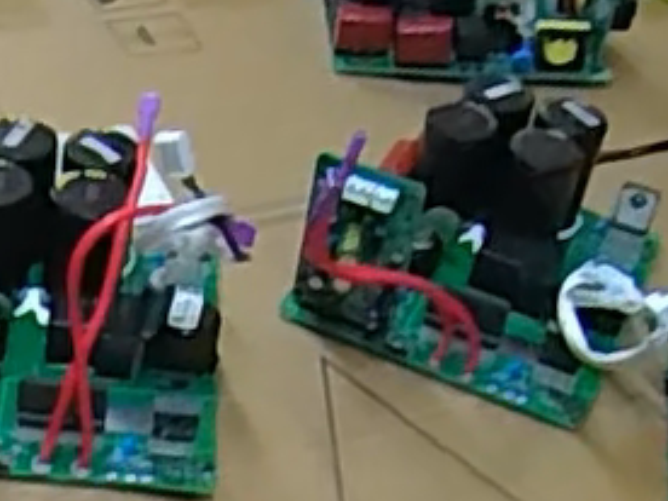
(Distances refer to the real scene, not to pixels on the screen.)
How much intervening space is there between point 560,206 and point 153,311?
0.185 meters

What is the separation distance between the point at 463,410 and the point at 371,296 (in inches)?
2.18

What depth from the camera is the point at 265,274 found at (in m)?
0.590

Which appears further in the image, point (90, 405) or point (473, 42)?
point (473, 42)

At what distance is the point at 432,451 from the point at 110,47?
0.991 ft

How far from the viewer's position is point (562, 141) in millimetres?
607

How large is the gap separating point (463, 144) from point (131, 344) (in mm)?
173

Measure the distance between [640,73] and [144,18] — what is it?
0.832ft

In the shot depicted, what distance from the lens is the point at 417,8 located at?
73.2 centimetres

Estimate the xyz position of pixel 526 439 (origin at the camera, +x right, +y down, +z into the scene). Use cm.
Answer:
(7.0, 6.9, 54.0)

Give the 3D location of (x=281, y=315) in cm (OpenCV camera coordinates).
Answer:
(-2.0, 2.6, 56.9)

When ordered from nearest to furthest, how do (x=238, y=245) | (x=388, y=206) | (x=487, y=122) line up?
(x=238, y=245)
(x=388, y=206)
(x=487, y=122)

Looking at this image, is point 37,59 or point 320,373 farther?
point 37,59

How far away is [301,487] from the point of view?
497 millimetres

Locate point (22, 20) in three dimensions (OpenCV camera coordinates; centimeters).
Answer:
(-15.6, -11.6, 72.4)

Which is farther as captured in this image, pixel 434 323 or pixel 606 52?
pixel 606 52

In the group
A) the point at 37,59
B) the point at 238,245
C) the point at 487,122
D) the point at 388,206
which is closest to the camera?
the point at 238,245

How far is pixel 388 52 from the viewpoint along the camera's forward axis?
2.407ft

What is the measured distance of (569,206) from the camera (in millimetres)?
625

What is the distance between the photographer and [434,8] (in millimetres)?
733

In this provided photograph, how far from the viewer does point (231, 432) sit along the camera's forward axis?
1.691 feet

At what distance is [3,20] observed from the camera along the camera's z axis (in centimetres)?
71.8

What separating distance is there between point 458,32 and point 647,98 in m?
0.100
